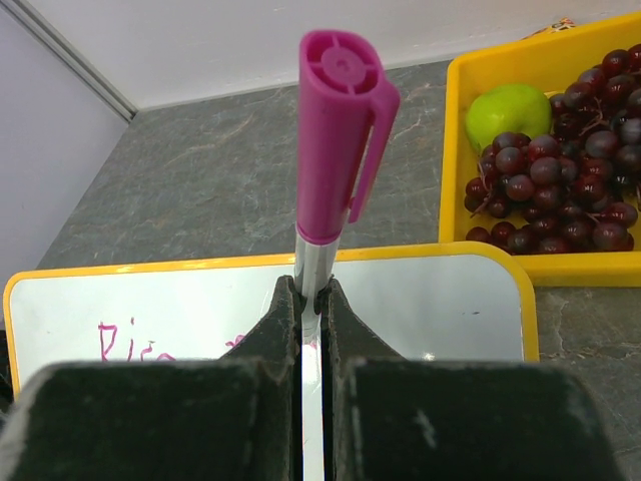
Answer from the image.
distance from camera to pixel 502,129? About 33.8cm.
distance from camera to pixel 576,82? About 32.7cm.
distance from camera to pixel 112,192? About 68.7cm.
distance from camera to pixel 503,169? About 30.7cm.
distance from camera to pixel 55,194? About 74.8cm.
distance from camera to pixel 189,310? About 23.1cm.
